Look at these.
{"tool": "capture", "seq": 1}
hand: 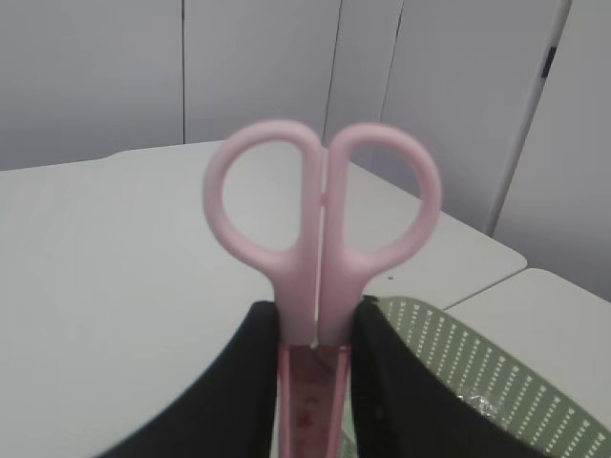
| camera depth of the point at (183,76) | 936 millimeters |
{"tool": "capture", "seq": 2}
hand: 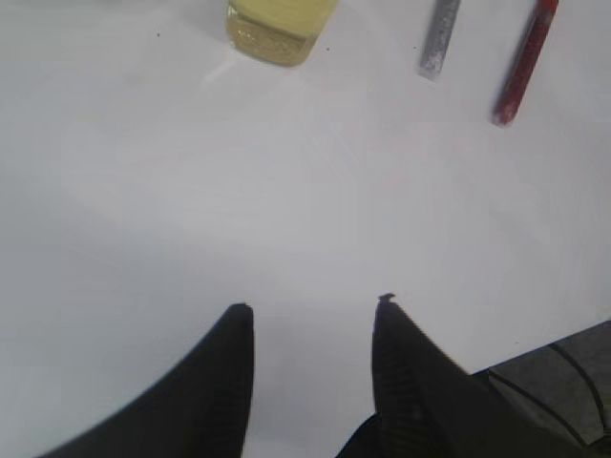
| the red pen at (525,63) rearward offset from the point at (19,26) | 65 millimeters |
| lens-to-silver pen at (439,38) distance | 344 millimeters |
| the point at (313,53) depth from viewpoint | 332 millimeters |
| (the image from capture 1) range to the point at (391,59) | 1005 millimeters |
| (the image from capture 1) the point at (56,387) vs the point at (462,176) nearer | The point at (56,387) |
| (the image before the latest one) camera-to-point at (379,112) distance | 1063 millimeters |
